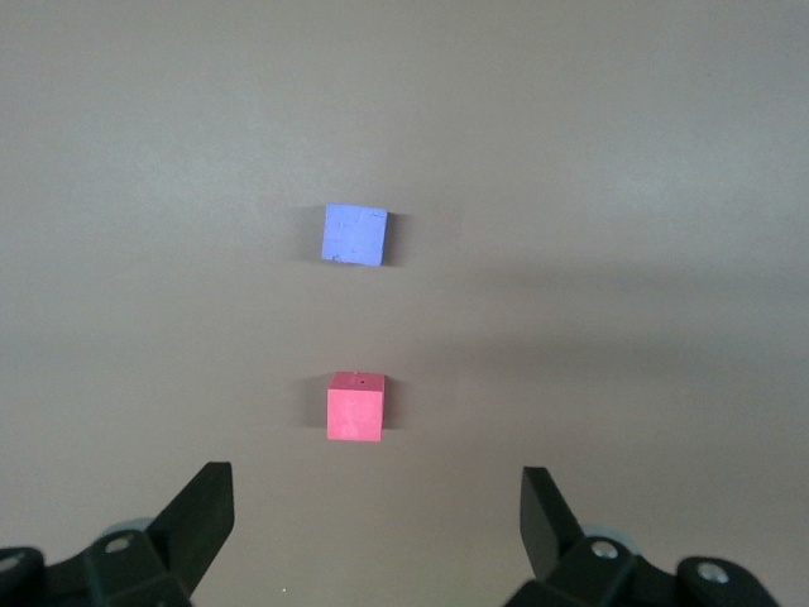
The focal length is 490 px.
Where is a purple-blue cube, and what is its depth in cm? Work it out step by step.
Pixel: (355, 228)
Endpoints: (325, 231), (383, 237)
Apparent size = √((383 − 325)² + (237 − 231)²) = 58 px
Actual size ≈ 6.0 cm
Distance from the camera = focal length × actual size / apparent size = 490 × 6.0 / 58 = 50.7 cm
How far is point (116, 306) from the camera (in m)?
0.572
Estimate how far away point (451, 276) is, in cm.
57.2
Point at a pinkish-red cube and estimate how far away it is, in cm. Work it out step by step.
Pixel: (355, 392)
Endpoints: (353, 439), (357, 373)
Apparent size = √((357 − 353)² + (439 − 373)²) = 66 px
Actual size ≈ 7.5 cm
Distance from the camera = focal length × actual size / apparent size = 490 × 7.5 / 66 = 55.7 cm
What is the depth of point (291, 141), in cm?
54.3
